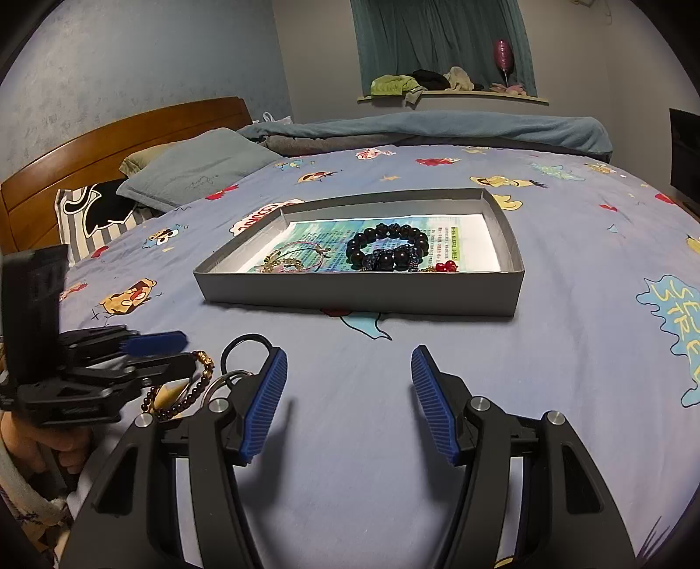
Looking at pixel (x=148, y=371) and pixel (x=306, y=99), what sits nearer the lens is pixel (x=148, y=371).
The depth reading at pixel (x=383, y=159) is seventy-seven centimetres.
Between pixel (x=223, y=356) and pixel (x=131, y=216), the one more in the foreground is pixel (x=223, y=356).
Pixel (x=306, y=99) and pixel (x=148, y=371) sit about two hundred sixty-two centimetres from each other.
